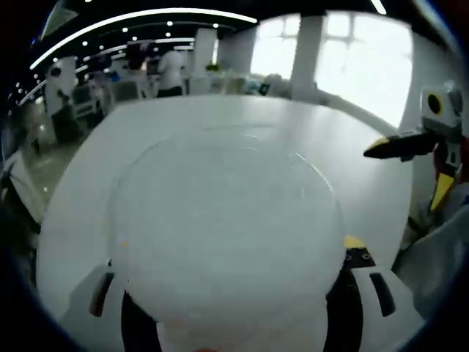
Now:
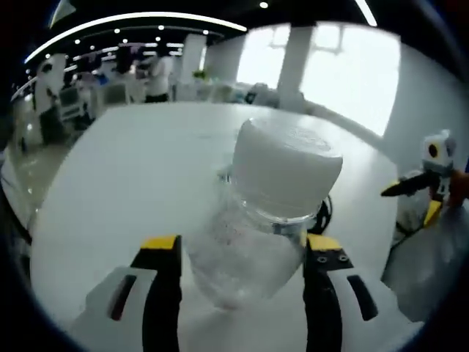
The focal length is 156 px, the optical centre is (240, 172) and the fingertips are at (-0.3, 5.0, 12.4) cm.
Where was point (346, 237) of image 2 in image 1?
[360, 230]
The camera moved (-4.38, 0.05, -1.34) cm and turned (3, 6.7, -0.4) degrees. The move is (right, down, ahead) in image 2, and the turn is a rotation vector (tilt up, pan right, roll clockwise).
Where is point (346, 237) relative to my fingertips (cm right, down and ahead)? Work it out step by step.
Same point in image 1: (360, 230)
Lens distortion: too large to triangulate
Depth by eye ≈ 22.3 cm
Right of the camera ≈ 19.9 cm
Down from the camera ≈ 12.1 cm
From the fingertips = (right, down, depth) − fingertips = (19.9, 12.1, 22.3) − (-0.3, 5.0, 12.4) = (20.2, 7.1, 9.9) cm
Between the fingers? no
